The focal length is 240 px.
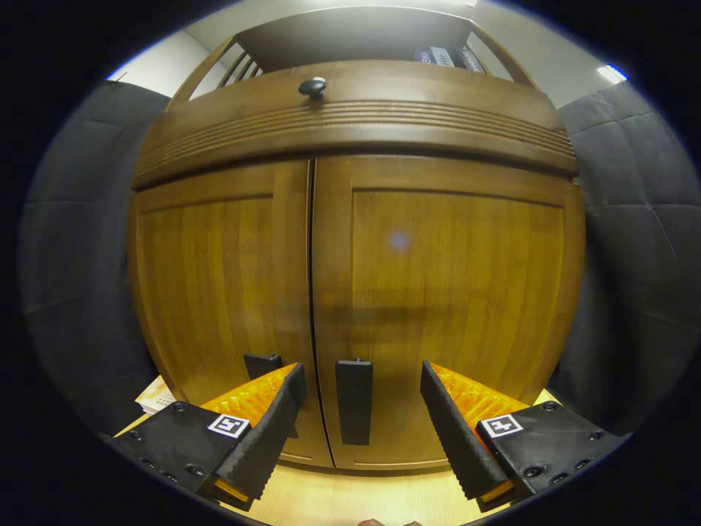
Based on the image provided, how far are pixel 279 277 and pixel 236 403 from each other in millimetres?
122

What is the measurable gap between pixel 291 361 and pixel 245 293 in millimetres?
84

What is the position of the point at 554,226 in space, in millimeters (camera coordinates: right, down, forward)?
(187, -41, 152)

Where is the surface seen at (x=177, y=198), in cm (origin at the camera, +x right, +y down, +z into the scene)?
(-18.6, -7.9, 19.2)

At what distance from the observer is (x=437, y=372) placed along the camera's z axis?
123 millimetres

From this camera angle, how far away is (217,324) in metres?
0.203

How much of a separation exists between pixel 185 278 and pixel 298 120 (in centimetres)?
20.6

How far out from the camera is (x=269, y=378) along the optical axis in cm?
12.0

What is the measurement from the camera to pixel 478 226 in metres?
0.165

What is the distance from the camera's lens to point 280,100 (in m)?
0.172

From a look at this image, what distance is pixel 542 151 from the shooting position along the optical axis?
142 millimetres

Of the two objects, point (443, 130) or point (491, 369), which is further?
point (491, 369)

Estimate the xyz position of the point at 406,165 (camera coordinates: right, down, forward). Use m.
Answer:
(0.043, -0.088, 0.167)

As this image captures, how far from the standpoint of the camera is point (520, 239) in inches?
6.34

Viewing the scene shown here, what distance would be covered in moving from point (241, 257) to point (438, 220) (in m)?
0.168

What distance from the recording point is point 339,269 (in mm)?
183

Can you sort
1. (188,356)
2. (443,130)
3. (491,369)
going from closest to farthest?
(443,130)
(491,369)
(188,356)

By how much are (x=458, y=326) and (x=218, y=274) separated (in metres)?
0.223

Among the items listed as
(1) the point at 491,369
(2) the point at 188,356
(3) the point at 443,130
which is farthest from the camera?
(2) the point at 188,356

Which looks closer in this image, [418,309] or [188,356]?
[418,309]

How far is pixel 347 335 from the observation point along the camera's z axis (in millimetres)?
190

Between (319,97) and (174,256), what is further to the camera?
(174,256)

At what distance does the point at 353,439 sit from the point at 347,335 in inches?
5.88
